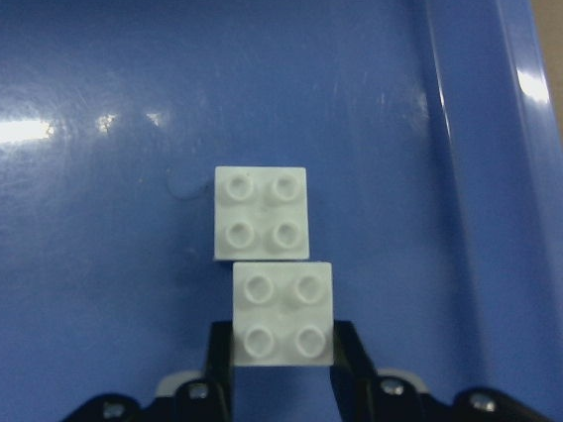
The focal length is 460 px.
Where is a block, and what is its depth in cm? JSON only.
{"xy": [281, 298], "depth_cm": 14.5}
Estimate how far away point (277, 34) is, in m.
0.191
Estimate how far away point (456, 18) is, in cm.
18.5
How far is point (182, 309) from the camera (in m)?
0.166
